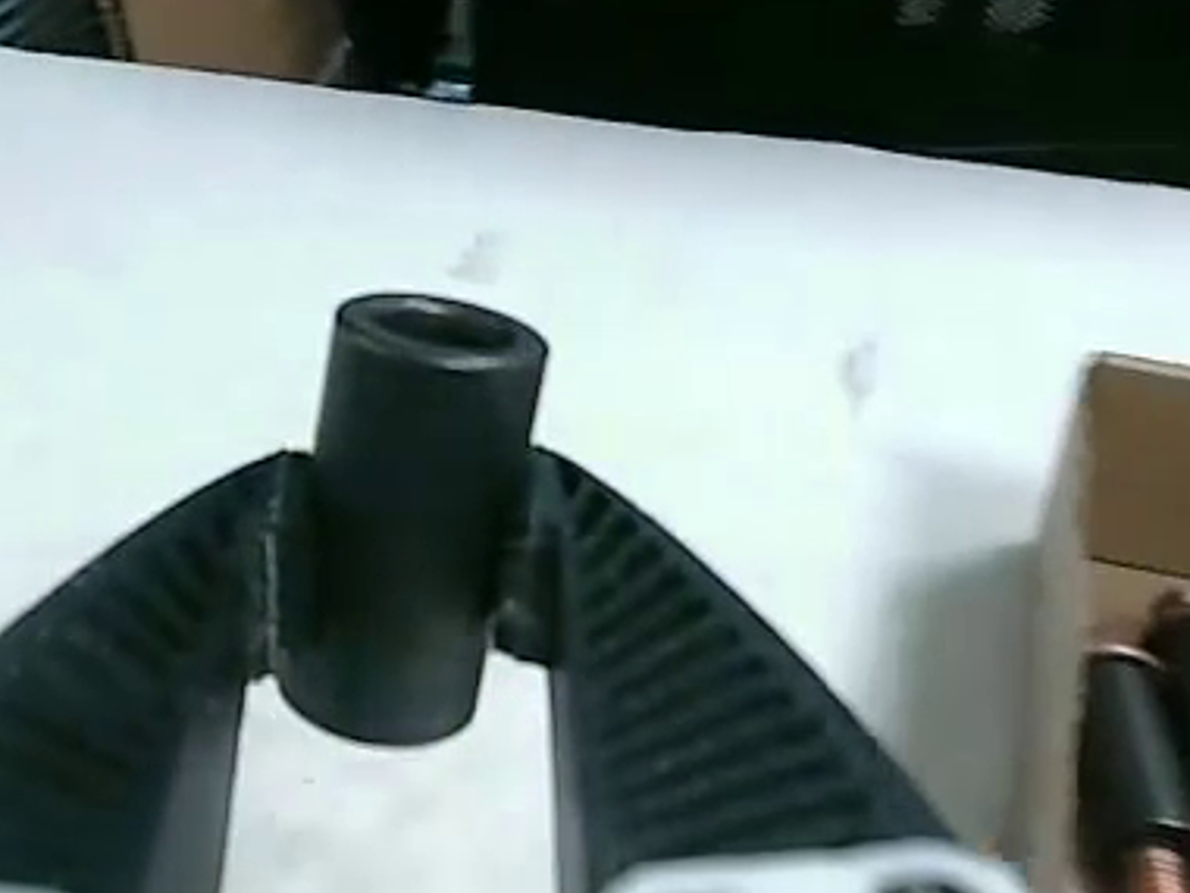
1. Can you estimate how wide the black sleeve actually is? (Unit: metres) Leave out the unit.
0.023
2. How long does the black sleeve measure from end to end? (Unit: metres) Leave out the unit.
0.041
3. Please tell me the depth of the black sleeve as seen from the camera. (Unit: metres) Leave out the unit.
0.122
